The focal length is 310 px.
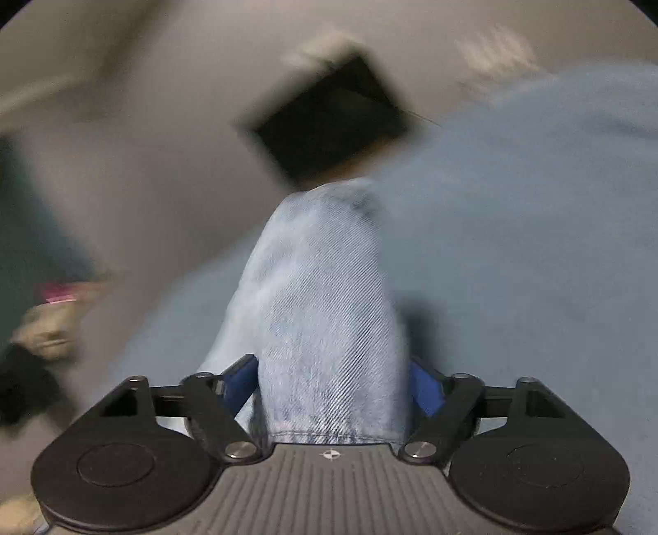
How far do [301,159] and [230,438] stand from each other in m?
1.296

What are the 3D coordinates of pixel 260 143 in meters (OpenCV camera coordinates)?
(-0.317, -0.625, 1.184)

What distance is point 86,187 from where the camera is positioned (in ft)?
4.698

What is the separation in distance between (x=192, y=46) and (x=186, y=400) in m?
1.715

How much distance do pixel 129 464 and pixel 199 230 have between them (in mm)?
1859

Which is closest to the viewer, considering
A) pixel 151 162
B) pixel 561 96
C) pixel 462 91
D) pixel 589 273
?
pixel 589 273

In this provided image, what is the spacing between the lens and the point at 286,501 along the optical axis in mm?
43

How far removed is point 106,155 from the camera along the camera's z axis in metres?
1.534

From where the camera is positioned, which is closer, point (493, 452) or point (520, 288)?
point (493, 452)

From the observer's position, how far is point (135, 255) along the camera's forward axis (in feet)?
5.427

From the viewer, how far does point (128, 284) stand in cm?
159.0

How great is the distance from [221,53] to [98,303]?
1.540 metres

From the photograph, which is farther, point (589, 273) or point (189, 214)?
point (189, 214)

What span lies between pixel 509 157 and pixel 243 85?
4.300ft

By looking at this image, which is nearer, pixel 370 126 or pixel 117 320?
pixel 370 126

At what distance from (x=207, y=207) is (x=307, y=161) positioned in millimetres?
717

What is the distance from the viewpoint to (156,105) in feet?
4.141

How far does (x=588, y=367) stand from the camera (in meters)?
0.128

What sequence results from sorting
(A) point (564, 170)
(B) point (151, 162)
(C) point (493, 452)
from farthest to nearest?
(B) point (151, 162) > (A) point (564, 170) > (C) point (493, 452)

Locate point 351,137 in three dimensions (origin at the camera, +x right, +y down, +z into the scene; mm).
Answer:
(71, -603, 1115)

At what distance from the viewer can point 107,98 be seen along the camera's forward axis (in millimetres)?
1243

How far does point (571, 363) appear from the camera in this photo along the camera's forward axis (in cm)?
13.8

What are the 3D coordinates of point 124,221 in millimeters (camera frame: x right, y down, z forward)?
(-1376, -435, 1619)
